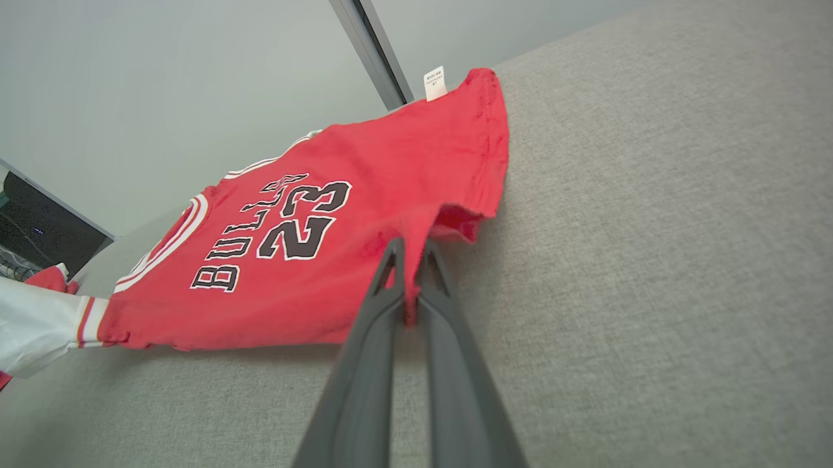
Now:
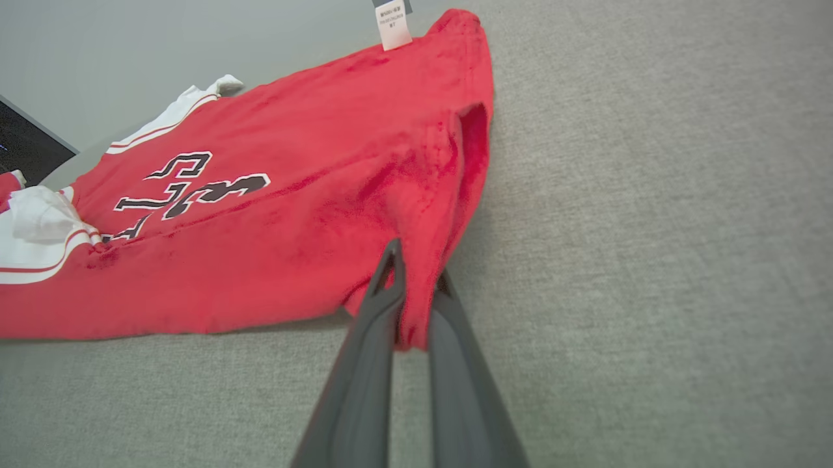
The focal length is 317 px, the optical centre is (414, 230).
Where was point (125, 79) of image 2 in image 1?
[160, 171]
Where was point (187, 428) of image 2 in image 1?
out of view
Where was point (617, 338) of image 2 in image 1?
[613, 418]
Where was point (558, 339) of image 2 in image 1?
[560, 421]
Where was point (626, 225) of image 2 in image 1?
[610, 307]
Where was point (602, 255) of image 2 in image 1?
[592, 338]
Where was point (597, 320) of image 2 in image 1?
[593, 401]
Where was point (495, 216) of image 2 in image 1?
[496, 303]
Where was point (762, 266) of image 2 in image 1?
[734, 342]
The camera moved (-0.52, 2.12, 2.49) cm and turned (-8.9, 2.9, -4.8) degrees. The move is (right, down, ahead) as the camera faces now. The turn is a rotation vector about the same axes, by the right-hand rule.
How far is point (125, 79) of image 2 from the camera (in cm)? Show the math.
Match in image 1: (160, 171)
Lens distortion: too large to triangulate
Depth by eye: about 69.6 cm
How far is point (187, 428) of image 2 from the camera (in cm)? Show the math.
Match in image 1: out of view, so can't triangulate
Depth by eye: about 13.8 cm
